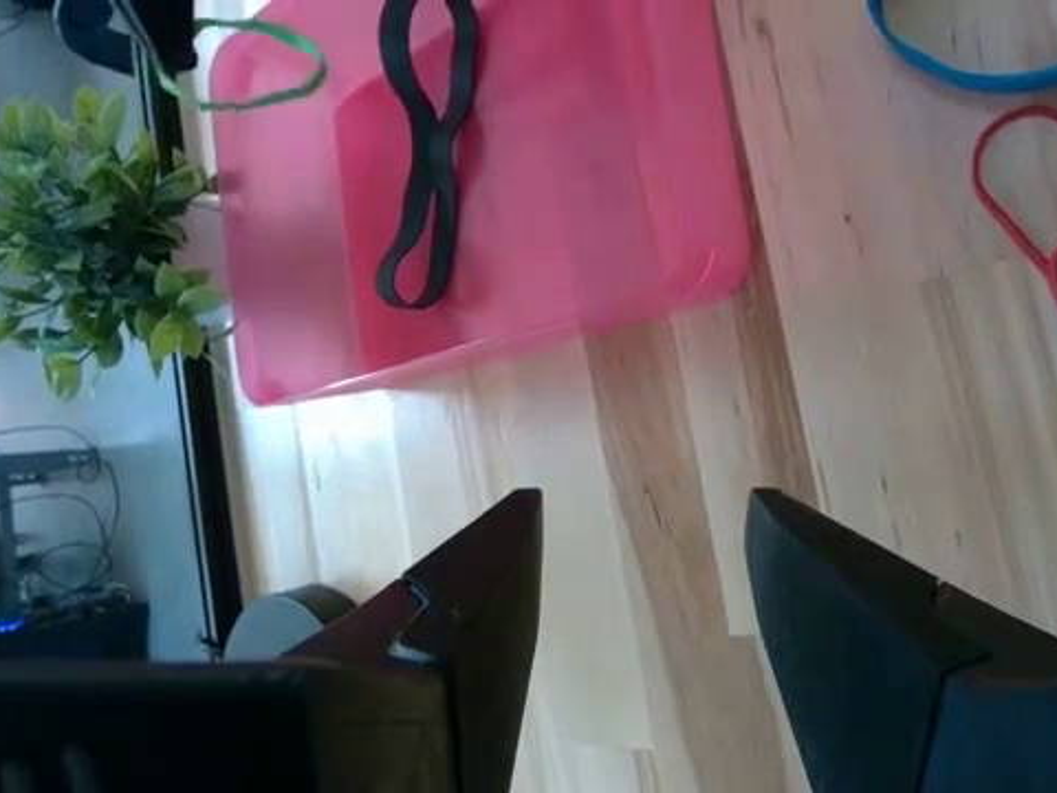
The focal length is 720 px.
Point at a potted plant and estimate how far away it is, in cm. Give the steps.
Pixel: (62, 239)
Endpoints: (28, 102), (97, 367)
Size in pixels = sqrt((97 - 28)**2 + (367 - 102)**2) = 274 px
Physical size ~ 13.7 cm
Depth = focal length * physical size / size in pixels = 720 * 13.7 / 274 = 36.0 cm
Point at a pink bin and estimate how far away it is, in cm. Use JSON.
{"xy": [604, 239], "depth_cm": 30.1}
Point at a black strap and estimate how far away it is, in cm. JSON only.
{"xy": [434, 131], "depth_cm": 34.8}
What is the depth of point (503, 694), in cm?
7.7
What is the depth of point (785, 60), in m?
0.255
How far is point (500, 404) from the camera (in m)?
0.339
